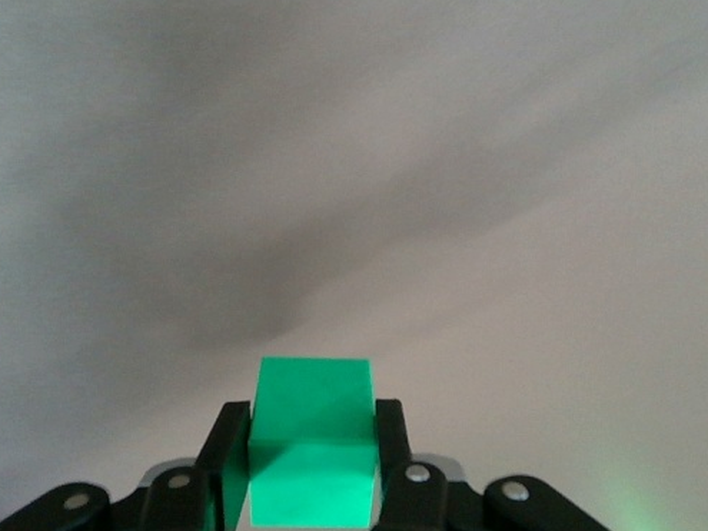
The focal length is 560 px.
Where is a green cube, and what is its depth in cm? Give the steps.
Location: (313, 452)
Opposite edges: (313, 358), (313, 527)
Size in pixels = 527 - 358 = 169 px
Actual size ~ 4.7 cm
Distance from the camera = focal length * actual size / size in pixels = 560 * 4.7 / 169 = 15.6 cm
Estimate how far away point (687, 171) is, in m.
0.244
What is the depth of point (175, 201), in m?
0.229
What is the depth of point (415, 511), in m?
0.103
